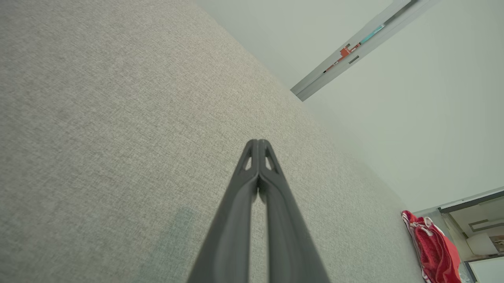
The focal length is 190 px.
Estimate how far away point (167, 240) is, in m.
0.134
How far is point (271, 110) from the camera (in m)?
0.305
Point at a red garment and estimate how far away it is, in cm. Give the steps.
Pixel: (436, 250)
Endpoints: (417, 252), (449, 241)
Size in the image = √((449 - 417)² + (252 - 241)²) = 34 px
Actual size ≈ 6.9 cm
Distance = focal length × actual size / size in the image = 190 × 6.9 / 34 = 38.6 cm
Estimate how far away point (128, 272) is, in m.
0.115
